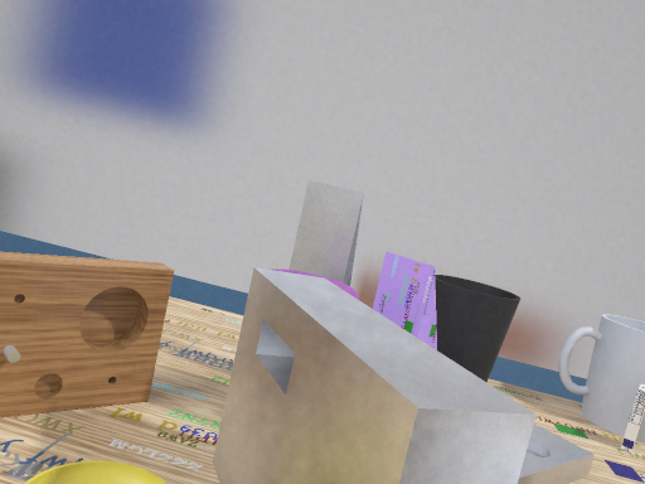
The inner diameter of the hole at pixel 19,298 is 0.6 centimetres.
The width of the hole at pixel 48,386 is 1.7 centimetres.
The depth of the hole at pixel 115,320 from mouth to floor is 1.7 centimetres.
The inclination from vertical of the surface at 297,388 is 0°.
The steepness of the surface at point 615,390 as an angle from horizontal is 86°.
